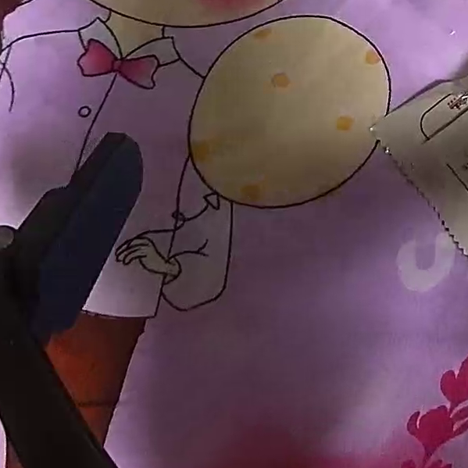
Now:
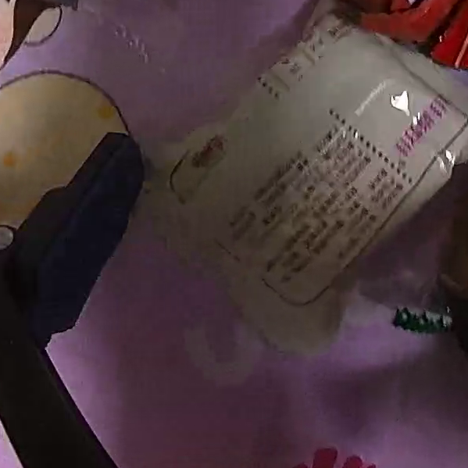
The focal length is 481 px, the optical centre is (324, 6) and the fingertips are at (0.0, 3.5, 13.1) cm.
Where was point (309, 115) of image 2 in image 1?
out of view
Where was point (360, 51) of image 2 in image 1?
out of view
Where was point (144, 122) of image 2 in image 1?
[400, 72]
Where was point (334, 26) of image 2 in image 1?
out of view
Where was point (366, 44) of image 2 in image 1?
out of view
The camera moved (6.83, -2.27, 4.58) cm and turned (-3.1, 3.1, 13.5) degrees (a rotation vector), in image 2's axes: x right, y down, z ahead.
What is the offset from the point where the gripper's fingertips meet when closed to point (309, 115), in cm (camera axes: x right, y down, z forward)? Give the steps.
Same point in image 1: out of view, so can't triangulate
Depth ≈ 11.1 cm
Right of the camera = (x − centre x) × depth / focal length = (309 − 324) × 11.1 / 481 = -0.3 cm
Down from the camera = (y − centre y) × depth / focal length = (115 − 6) × 11.1 / 481 = 2.5 cm
From the fingertips = (right, down, depth) − fingertips = (-0.3, 2.5, 11.1) − (0.0, 3.5, 13.1) = (-0.3, -1.0, -2.0) cm
Between the fingers? maybe
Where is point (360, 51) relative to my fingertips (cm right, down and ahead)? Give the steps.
Same point in image 1: out of view, so can't triangulate
Depth ≈ 11.9 cm
Right of the camera = (x − centre x) × depth / focal length = (360 − 324) × 11.9 / 481 = 0.9 cm
Down from the camera = (y − centre y) × depth / focal length = (51 − 6) × 11.9 / 481 = 1.1 cm
From the fingertips = (right, down, depth) − fingertips = (0.9, 1.1, 11.9) − (0.0, 3.5, 13.1) = (0.9, -2.4, -1.2) cm
Between the fingers? no
